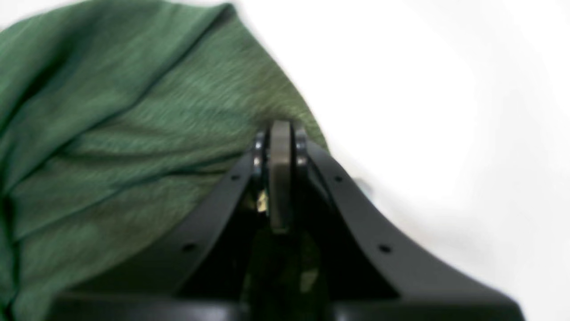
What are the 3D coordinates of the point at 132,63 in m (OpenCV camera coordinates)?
(-0.076, -0.047, 0.118)

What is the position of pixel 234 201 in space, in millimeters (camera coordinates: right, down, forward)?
(-16, 12, 75)

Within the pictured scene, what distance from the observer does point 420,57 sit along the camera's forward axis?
11.4 centimetres

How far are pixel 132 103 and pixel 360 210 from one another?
11.7 centimetres

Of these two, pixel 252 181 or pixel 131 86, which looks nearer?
pixel 252 181

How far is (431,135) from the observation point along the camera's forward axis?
11.4 centimetres

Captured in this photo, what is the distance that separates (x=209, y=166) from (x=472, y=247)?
129 mm

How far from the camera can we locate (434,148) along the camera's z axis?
114mm

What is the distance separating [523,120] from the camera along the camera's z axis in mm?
108

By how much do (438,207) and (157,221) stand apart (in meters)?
0.13

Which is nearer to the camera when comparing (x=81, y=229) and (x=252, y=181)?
(x=252, y=181)

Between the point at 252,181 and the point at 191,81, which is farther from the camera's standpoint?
the point at 191,81

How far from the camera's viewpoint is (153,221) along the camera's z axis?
0.12m

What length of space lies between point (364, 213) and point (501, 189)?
8.5 cm

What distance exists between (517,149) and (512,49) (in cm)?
4.6

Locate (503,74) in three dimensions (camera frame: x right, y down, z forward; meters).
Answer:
(0.098, -0.039, 0.109)

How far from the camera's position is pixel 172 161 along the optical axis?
119 millimetres

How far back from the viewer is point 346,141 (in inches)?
4.64

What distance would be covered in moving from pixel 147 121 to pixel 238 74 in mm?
51

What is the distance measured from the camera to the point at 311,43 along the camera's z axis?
11.8 centimetres

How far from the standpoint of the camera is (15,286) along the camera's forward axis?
121mm
